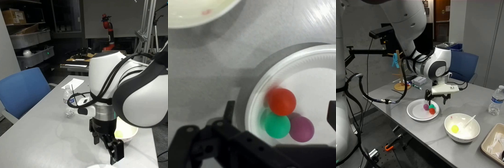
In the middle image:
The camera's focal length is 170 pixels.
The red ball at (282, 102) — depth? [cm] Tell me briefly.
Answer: Close to 23 cm.
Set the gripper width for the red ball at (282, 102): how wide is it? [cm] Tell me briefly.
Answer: roughly 5 cm
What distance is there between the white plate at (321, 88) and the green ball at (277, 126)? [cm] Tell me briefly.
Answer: Straight line: 9 cm.
